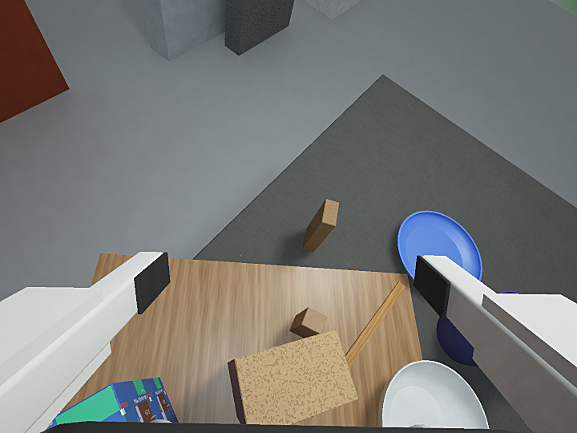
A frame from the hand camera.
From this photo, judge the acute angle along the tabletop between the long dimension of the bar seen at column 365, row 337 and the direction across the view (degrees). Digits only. 47
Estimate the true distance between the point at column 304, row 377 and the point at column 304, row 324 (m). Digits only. 0.088
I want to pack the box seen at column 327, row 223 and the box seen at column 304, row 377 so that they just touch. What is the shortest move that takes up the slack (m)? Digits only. 0.121
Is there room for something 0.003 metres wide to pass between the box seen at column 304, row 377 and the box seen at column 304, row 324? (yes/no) Yes
